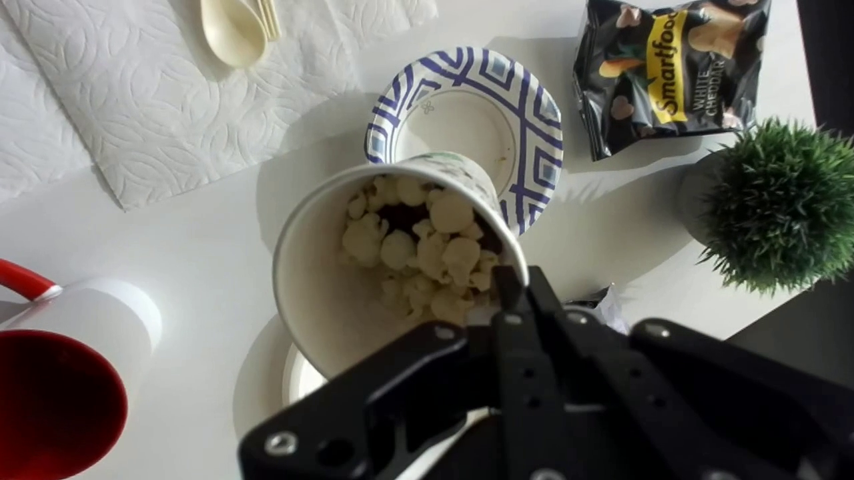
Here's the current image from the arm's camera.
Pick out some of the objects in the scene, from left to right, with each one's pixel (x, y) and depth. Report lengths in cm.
1. white paper towel: [39, 145], 31.1 cm
2. red and white mug: [73, 364], 33.1 cm
3. white paper towel: [141, 84], 31.5 cm
4. beige spoon: [233, 31], 31.9 cm
5. blue patterned paper plate: [482, 105], 37.5 cm
6. popcorn: [621, 108], 38.2 cm
7. black popcorn bag: [691, 68], 38.1 cm
8. popcorn: [730, 119], 40.0 cm
9. green potted plant: [772, 210], 34.4 cm

